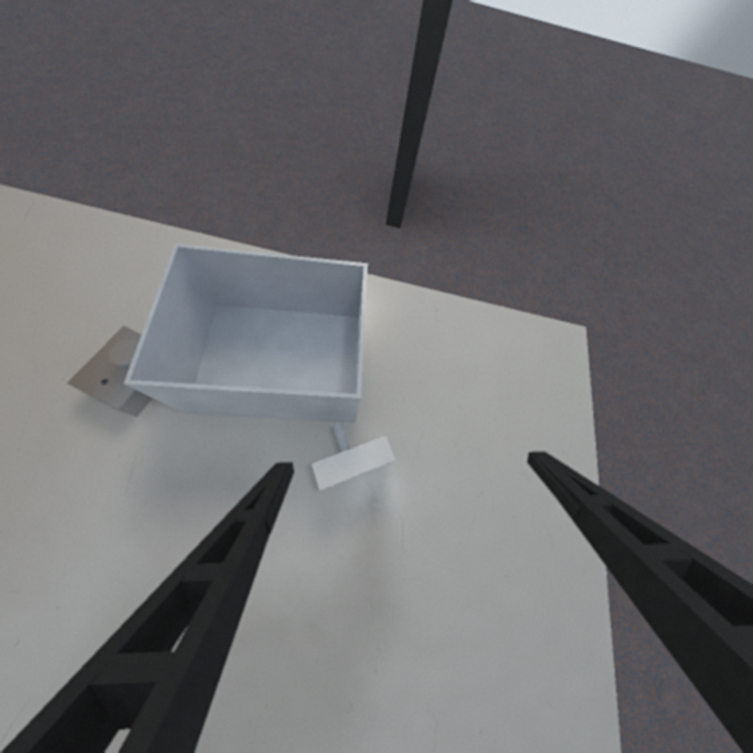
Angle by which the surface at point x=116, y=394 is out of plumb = 90°
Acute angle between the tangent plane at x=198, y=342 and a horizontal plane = 89°
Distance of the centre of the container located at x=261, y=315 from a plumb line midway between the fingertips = 16.2 centimetres
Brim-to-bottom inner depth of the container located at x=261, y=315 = 9.1 centimetres
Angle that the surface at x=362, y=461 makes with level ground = 1°
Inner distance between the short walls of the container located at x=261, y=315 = 17.1 centimetres
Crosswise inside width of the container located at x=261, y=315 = 13.0 centimetres
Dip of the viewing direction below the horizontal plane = 68°
